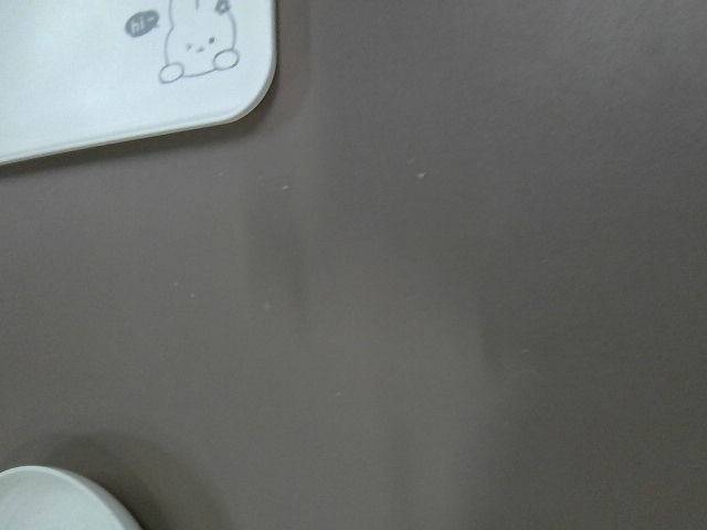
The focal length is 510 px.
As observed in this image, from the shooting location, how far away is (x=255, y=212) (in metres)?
0.301

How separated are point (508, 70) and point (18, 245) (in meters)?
0.355

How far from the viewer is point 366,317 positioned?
274 millimetres

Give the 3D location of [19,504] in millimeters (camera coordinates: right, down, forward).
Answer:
(-234, 168, 354)

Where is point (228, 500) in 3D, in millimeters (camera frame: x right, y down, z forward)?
(-75, 141, 304)

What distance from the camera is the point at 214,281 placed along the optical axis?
31.0 cm

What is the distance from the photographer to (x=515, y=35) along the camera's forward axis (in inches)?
9.75

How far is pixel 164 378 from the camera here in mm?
323

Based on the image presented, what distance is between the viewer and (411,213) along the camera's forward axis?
265mm

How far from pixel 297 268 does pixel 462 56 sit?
142 millimetres

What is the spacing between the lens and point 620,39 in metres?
0.230

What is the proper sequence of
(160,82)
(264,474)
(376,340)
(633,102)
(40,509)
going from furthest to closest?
(40,509) > (160,82) > (264,474) > (376,340) > (633,102)

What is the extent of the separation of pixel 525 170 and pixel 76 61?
0.311 m

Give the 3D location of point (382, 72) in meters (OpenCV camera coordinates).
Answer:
(0.015, -0.102, 0.273)

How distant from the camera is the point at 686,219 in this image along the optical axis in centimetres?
22.0

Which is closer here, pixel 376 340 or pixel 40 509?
pixel 376 340

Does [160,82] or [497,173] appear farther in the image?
[160,82]

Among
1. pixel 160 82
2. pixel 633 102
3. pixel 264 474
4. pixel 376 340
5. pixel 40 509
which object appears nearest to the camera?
pixel 633 102

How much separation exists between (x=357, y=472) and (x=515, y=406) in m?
0.092

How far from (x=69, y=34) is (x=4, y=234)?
0.504 ft

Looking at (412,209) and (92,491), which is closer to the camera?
(412,209)

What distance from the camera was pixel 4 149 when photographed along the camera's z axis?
0.377 m

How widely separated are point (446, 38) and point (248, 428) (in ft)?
0.794
